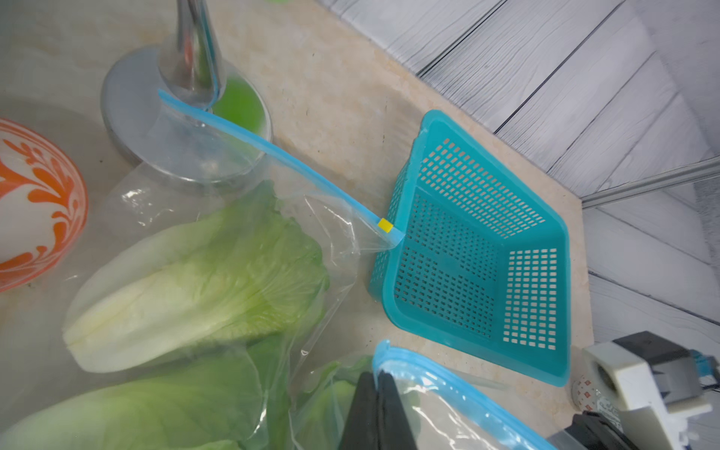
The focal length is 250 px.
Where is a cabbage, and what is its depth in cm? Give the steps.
Position in the image: (226, 278)
Edges: (162, 231), (216, 344)
Apparent span = √((216 - 162)² + (344 - 231)²) = 125 px
Physical span ≈ 9.7 cm
Depth = focal length · physical span / apparent span = 250 · 9.7 / 125 = 19.4 cm
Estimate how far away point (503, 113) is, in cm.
53.9
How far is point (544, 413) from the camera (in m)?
0.478
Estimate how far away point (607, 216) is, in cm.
70.2
